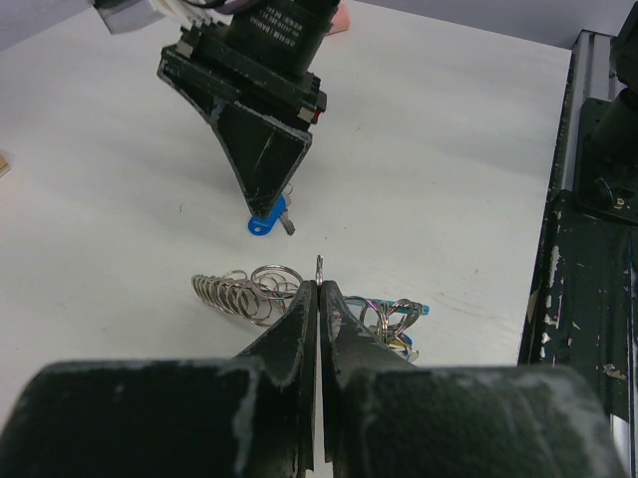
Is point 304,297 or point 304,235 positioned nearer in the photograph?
point 304,297

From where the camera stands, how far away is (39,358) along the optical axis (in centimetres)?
26.9

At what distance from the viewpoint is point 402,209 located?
36.3cm

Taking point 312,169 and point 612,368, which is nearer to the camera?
point 612,368

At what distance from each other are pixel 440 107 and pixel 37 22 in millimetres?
572

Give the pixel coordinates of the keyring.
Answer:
(250, 289)

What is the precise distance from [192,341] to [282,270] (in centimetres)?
8.7

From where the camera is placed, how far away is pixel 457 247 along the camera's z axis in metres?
0.339

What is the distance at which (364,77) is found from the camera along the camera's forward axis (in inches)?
19.66

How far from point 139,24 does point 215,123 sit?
0.080 metres

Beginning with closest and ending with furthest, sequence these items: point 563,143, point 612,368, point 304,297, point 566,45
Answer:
point 304,297
point 612,368
point 563,143
point 566,45

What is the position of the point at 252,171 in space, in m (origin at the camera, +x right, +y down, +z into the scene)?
(-0.049, -0.045, 0.266)

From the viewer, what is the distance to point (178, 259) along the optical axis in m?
0.322

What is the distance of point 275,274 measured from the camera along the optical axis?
317mm

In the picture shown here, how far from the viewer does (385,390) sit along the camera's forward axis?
0.032 meters

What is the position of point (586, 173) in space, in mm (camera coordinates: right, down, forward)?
(262, -65, 385)

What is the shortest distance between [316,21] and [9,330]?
0.302 meters

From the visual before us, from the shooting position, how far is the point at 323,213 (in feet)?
1.172
